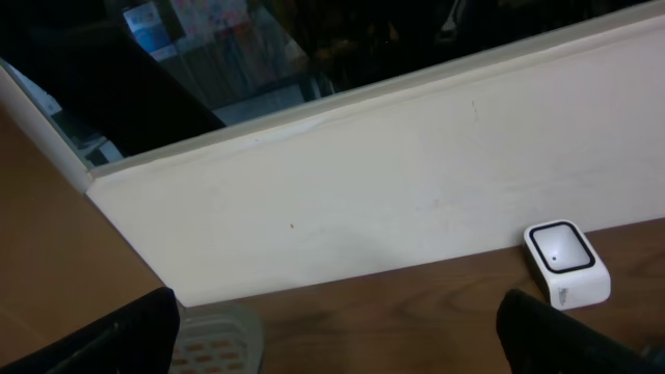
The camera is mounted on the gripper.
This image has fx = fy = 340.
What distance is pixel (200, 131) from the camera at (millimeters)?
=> 622 mm
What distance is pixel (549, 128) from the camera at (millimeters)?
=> 531 mm
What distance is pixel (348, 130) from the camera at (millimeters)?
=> 551 mm
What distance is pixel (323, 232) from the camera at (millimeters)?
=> 666 mm
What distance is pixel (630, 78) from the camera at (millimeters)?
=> 487 mm
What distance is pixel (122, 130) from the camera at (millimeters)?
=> 628 mm
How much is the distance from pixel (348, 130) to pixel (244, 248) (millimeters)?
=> 340 mm
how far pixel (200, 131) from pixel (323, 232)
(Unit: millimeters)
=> 300 mm
